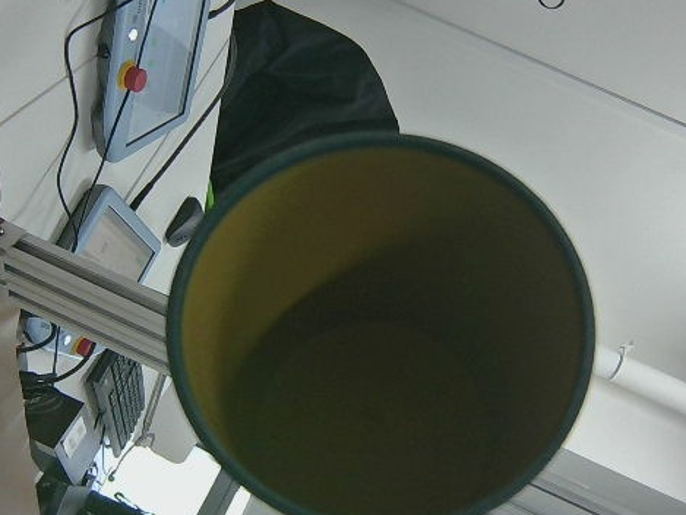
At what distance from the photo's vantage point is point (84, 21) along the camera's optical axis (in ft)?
2.403

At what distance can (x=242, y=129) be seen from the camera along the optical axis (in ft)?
5.301

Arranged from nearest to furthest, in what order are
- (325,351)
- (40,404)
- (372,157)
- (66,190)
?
(372,157) < (325,351) < (66,190) < (40,404)

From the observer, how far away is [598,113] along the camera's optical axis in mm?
2394

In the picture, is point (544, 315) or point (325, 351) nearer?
point (544, 315)

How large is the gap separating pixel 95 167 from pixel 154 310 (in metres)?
0.449

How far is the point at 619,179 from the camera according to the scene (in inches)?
99.27

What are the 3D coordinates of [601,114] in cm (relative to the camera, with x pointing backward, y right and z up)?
(-239.3, 91.3, 50.3)

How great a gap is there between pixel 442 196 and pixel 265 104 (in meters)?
1.508

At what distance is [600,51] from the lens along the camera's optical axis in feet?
7.420

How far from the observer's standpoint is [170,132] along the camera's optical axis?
99.2 cm

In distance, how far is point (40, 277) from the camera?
1.722ft

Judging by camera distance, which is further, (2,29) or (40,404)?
(40,404)

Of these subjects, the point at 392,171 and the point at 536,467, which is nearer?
the point at 536,467

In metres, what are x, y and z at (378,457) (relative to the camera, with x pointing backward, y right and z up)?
(-0.177, 0.009, -0.052)

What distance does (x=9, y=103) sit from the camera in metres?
0.669

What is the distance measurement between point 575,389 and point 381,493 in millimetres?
72

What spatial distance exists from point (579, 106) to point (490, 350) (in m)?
2.439

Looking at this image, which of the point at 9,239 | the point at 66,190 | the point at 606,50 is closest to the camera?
the point at 9,239

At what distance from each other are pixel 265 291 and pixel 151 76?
2.582ft

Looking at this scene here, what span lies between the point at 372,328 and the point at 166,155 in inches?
38.85

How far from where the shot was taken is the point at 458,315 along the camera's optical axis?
0.555 ft

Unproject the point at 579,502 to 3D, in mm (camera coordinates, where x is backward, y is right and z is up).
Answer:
(-507, 178, -184)
